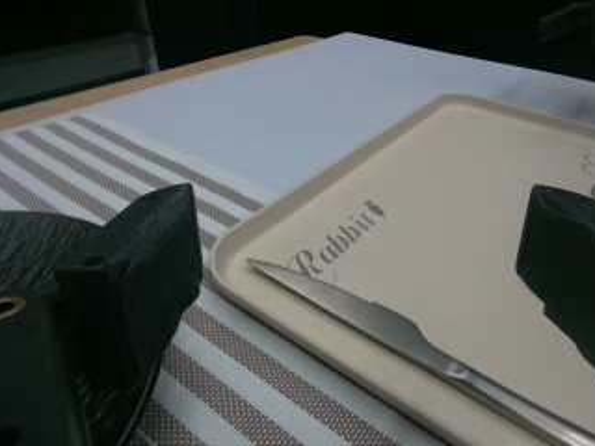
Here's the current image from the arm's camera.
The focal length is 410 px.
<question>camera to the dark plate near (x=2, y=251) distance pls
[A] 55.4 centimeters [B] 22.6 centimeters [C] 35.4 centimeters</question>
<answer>B</answer>
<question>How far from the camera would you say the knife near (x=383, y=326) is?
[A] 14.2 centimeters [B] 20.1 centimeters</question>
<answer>B</answer>
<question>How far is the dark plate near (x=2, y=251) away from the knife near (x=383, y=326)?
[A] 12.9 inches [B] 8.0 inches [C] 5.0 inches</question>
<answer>B</answer>
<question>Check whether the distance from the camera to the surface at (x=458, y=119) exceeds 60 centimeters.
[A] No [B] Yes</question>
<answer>A</answer>
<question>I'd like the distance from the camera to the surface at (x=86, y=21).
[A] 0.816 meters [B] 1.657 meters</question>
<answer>B</answer>
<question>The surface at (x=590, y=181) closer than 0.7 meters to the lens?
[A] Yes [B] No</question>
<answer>A</answer>
